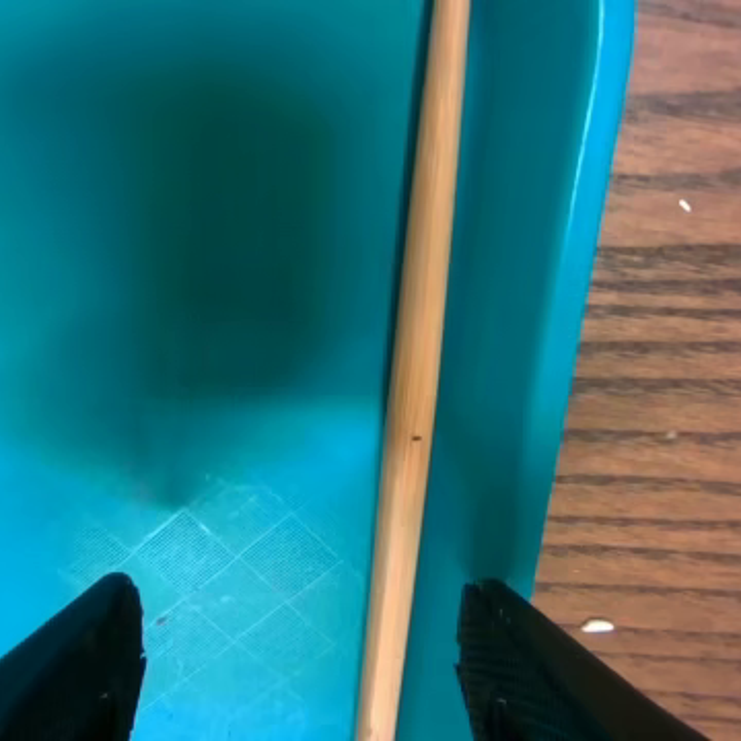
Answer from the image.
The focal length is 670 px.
Suppose the teal tray located at (27, 215) gets flicked horizontally so it leaves the picture as soon as possible. Does it go right or left? left
If this photo were cut into a left photo and a right photo, which one, right or left, would the teal tray located at (27, 215) mostly fit into? left
